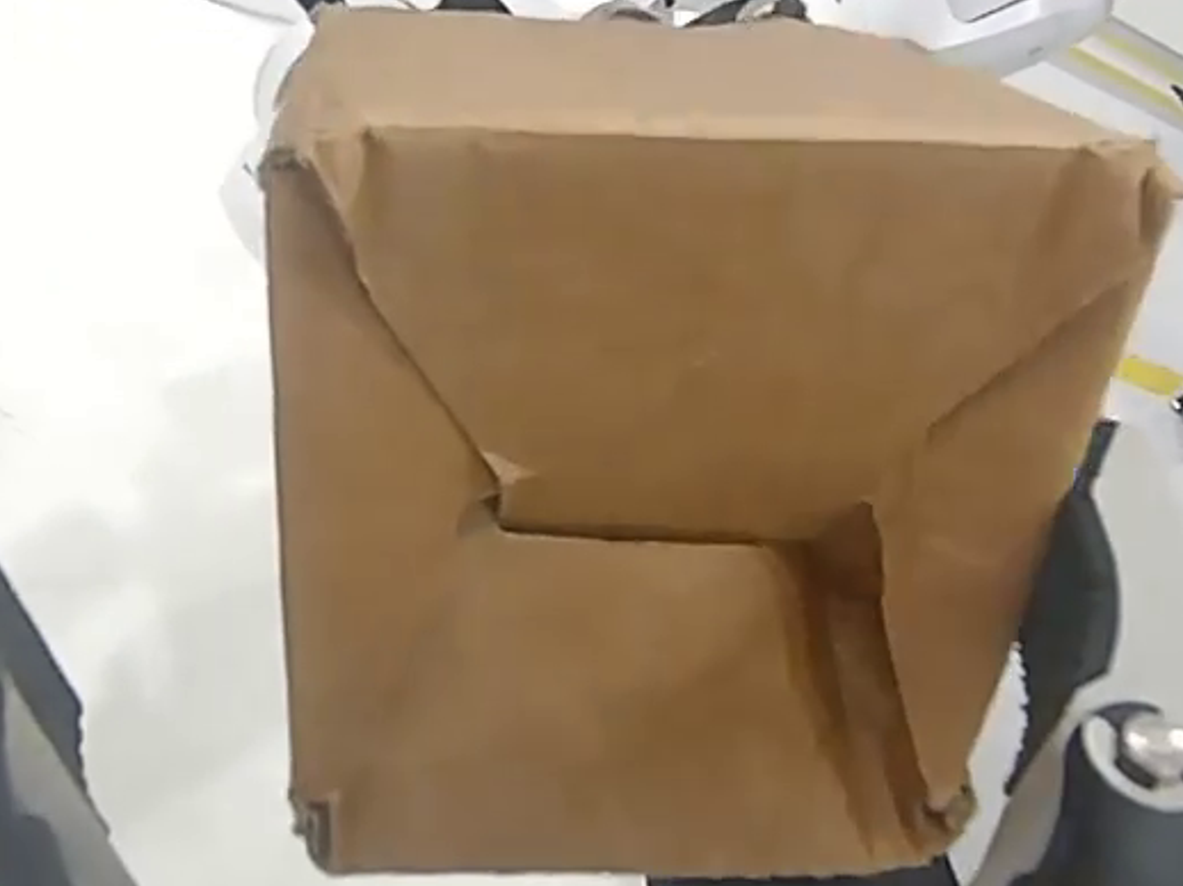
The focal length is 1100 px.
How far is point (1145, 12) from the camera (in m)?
3.640
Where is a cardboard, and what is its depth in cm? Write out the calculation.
Position in the image: (695, 371)
Opposite edges: (276, 438), (1079, 462)
Apparent span = √((1079 − 276)² + (462 − 438)²) = 803 px
True span ≈ 7.8 cm
Distance from the camera = focal length × true span ÷ apparent span = 1100 × 7.8 ÷ 803 = 10.7 cm
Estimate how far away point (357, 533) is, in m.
0.107
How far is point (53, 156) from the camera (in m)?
0.557
